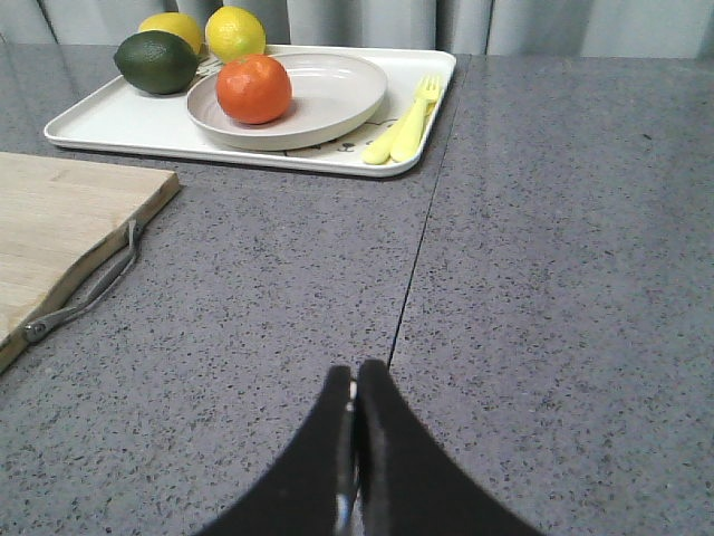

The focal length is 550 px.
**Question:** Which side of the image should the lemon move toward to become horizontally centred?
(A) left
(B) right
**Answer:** (B) right

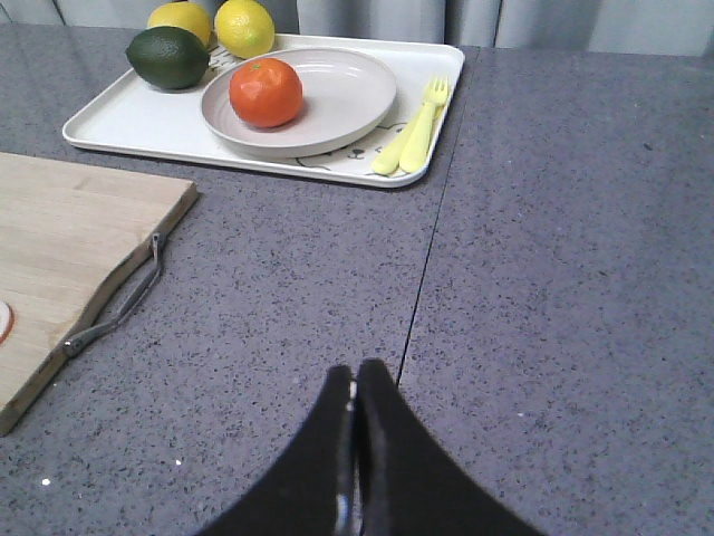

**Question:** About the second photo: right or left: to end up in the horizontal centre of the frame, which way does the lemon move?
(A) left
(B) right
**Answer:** (B) right

